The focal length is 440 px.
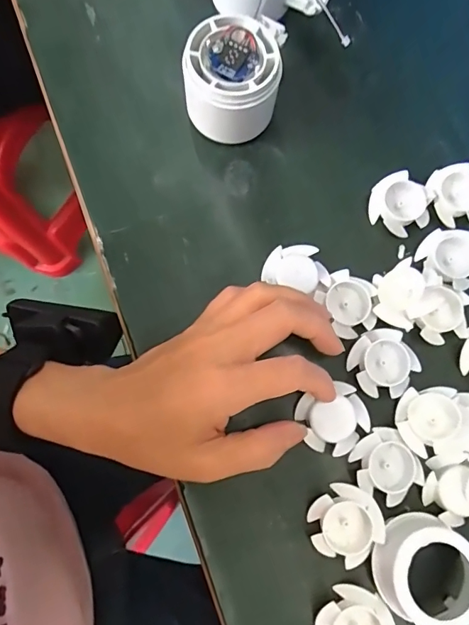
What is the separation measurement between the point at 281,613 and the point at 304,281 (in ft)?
0.625

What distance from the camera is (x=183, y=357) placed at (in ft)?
0.753

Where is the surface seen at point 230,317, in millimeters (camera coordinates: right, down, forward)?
(-2, 3, 238)

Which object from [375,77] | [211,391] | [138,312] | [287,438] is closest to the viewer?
[211,391]

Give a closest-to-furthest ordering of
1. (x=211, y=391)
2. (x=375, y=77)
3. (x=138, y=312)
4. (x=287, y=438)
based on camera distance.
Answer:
(x=211, y=391) < (x=287, y=438) < (x=138, y=312) < (x=375, y=77)

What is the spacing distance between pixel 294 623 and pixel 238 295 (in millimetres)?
187

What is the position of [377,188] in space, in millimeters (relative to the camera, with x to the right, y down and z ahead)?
(95, -82, 289)

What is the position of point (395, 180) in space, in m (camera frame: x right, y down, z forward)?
(0.106, -0.087, 0.287)

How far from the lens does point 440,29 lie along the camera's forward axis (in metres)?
0.329

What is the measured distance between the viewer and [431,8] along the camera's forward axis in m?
0.339

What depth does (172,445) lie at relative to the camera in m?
0.227

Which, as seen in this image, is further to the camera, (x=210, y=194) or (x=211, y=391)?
(x=210, y=194)

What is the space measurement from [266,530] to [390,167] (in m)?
0.244

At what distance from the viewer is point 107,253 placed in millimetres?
286

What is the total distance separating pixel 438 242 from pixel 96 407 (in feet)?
0.756

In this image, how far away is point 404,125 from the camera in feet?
1.000

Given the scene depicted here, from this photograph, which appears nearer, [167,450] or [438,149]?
[167,450]

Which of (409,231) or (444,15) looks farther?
(444,15)

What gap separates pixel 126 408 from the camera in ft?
0.743

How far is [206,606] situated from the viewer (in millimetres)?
441

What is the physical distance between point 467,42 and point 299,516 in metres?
0.356

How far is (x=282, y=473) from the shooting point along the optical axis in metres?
0.266

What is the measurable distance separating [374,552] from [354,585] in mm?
22
